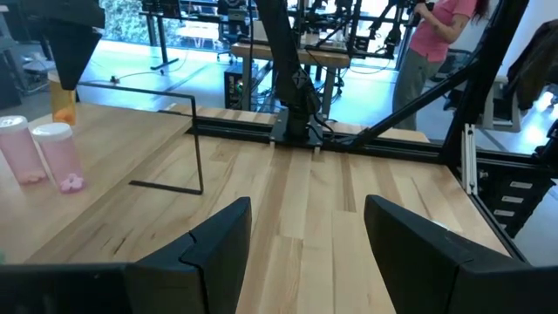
Prompt: Is the pink medicine bottle at [53, 136] still farther away than 80 millimetres along the line the tool tip is pointing?
Response: Yes.

Prompt: I'm aiming for the pink medicine bottle at [53, 136]: left or right from here?
Response: My answer: left.

